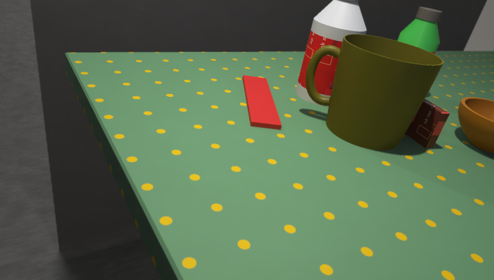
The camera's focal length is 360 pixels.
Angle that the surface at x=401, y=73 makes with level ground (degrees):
87
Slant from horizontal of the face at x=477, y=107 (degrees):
75
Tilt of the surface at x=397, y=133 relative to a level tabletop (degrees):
84
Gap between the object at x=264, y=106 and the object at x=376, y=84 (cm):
3.9
